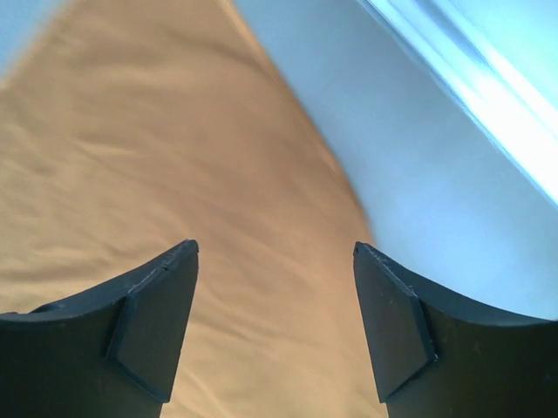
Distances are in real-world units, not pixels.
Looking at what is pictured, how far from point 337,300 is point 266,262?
7.0cm

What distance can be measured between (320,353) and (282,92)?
0.755ft

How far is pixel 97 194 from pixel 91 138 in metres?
0.055

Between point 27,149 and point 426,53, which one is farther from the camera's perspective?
point 27,149

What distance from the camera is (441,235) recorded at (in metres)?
0.263

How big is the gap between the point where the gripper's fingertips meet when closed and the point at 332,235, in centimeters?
14.2

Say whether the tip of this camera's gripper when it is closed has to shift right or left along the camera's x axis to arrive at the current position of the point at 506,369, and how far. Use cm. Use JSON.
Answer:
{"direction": "right", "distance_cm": 3.9}

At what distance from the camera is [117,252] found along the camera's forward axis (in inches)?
13.45

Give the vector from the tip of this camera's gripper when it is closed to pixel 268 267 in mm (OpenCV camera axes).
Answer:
(-8, 35, 155)

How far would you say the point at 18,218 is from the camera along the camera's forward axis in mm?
365

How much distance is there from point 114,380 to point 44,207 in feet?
1.143

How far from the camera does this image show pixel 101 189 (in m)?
0.331

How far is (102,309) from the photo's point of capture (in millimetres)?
72

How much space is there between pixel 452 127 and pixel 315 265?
0.496 ft

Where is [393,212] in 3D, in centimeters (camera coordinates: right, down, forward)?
(8.9, 0.3, 26.8)

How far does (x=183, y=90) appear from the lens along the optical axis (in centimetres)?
29.1

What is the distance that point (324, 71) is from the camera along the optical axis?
0.260m

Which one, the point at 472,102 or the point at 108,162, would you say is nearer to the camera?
the point at 472,102

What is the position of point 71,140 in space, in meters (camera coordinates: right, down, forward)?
(-0.204, -0.066, 0.329)

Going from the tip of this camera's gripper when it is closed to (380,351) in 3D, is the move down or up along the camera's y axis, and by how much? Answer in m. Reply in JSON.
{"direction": "down", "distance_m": 0.029}

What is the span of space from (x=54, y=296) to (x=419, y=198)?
39.0cm

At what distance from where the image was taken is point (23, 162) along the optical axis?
348mm

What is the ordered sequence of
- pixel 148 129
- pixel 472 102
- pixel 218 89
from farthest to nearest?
pixel 148 129 → pixel 218 89 → pixel 472 102

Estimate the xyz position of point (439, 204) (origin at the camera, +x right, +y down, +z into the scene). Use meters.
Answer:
(0.121, -0.003, 0.259)

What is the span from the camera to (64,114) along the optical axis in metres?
0.325

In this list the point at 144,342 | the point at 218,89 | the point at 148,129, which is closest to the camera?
the point at 144,342

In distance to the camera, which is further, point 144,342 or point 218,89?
point 218,89
